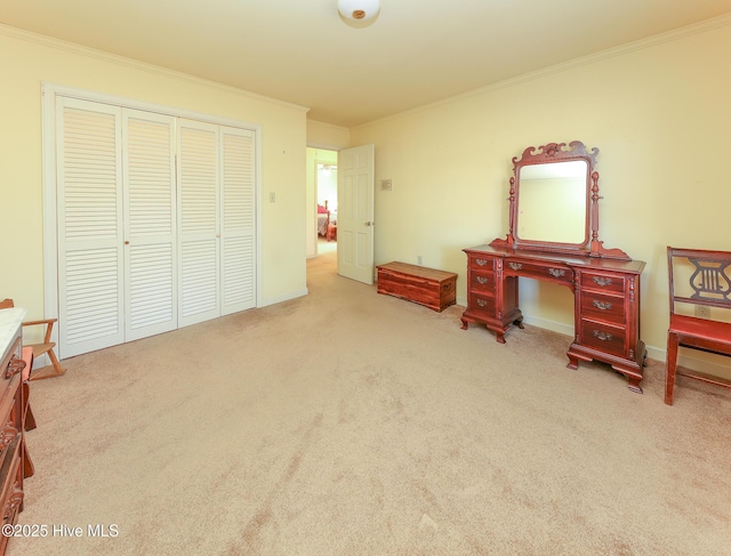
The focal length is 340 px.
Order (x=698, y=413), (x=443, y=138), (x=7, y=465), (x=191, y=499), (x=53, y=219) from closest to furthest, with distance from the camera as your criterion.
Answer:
(x=7, y=465)
(x=191, y=499)
(x=698, y=413)
(x=53, y=219)
(x=443, y=138)

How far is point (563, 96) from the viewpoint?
315 cm

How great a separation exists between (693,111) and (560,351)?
2.06 m

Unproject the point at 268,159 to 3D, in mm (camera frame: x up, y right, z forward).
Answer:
(1420, -1154, 4070)

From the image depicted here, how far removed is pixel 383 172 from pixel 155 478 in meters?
4.50

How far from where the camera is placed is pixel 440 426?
199cm

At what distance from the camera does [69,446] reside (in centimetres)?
180

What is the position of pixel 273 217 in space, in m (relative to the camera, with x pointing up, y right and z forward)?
(0.75, -1.14, 4.22)

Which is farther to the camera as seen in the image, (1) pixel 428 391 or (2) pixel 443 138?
(2) pixel 443 138

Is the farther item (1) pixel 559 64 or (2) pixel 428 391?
(1) pixel 559 64

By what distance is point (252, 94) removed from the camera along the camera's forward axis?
3.81 meters

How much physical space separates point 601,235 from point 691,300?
86 centimetres

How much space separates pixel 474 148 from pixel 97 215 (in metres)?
3.78

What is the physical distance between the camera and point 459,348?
3059mm

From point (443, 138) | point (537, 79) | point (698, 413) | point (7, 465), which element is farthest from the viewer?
point (443, 138)

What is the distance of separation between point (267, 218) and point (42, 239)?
2.05 m

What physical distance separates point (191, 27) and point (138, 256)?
1953 mm

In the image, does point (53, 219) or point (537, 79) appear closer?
point (53, 219)

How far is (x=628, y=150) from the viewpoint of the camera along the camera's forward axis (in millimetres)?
2830

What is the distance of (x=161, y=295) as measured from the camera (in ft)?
11.1

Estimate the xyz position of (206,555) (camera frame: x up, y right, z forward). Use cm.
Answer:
(-101, -58, 124)

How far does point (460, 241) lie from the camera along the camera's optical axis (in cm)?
418

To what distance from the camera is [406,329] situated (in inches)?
139
